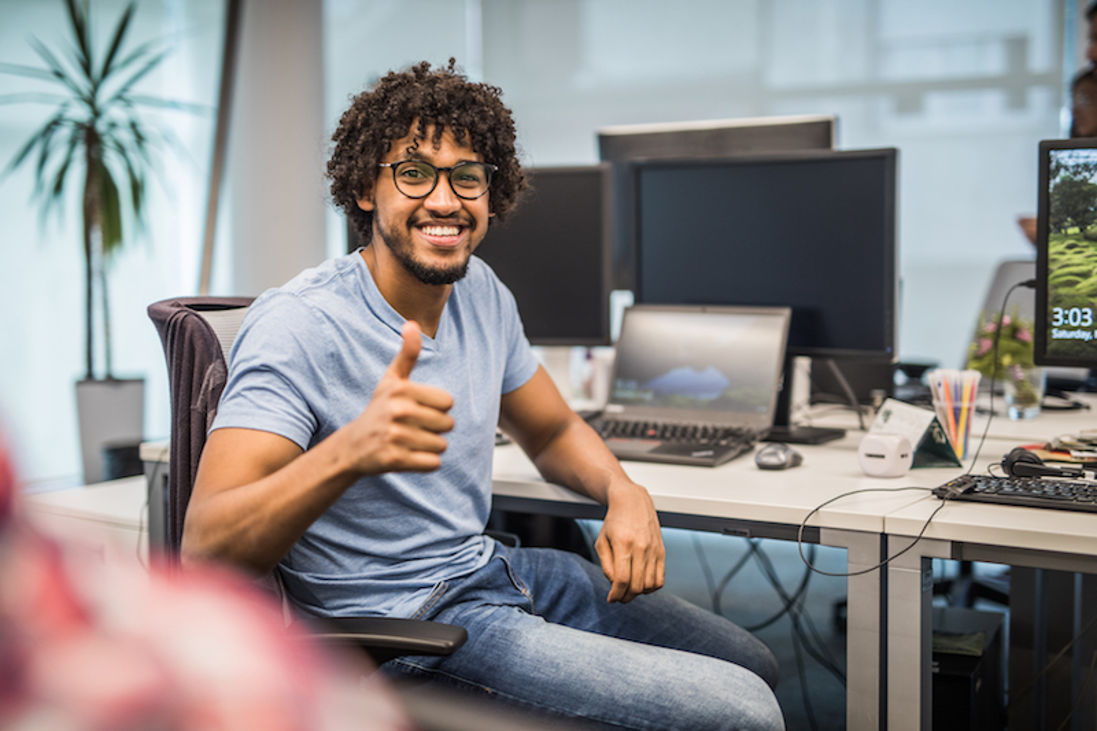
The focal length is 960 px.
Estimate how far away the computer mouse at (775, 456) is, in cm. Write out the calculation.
Edges: (754, 458), (802, 458)
Real size ≈ 8.2 cm
Size in the image = 802 − 754 = 48 px
Depth = focal length × real size / size in the image = 960 × 8.2 / 48 = 164.0 cm
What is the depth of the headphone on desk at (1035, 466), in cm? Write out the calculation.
Edges: (1002, 467), (1082, 467)
Real size ≈ 12.1 cm
Size in the image = 1082 − 1002 = 80 px
Depth = focal length × real size / size in the image = 960 × 12.1 / 80 = 145.2 cm
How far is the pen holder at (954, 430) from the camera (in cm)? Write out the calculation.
Edges: (959, 405), (959, 458)
Real size ≈ 9.3 cm
Size in the image = 458 − 405 = 53 px
Depth = focal length × real size / size in the image = 960 × 9.3 / 53 = 168.5 cm
